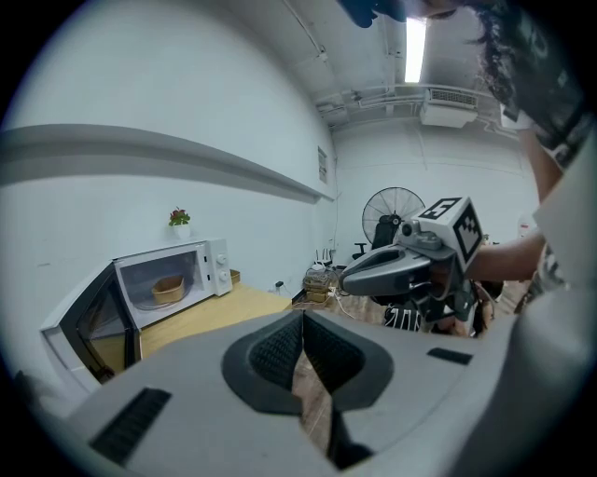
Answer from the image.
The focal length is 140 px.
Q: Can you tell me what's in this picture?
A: A wide-angle view from a gripper shows a white-walled room with a microwave on a wooden table, a small basket inside it, a potted plant on top, a big fan in the background, and a person holding another gripper on the right.
Q: what is distance between point (264, 211) and the fan at (393, 213)
Round it.
A: 151 centimeters or so.
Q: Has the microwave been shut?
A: No, its door is hanging open.
Q: Tell me how far it is between point (308, 245) and point (200, 179). Round it.
A: Around 160 centimeters.
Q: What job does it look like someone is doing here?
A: It looks like someone is using hand-held grippers to put a small basket into a microwave or take it out.
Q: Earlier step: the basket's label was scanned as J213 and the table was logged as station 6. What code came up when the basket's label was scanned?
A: J213
Q: What's the distance from my viewpoint to point (200, 179)? Round it.
A: Approximately 74 centimeters.
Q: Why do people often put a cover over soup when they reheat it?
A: A cover keeps the soup from splattering everywhere as it heats.
Q: How far from the camera would you say point (264, 211) is? Round it.
A: 128 centimeters, roughly.
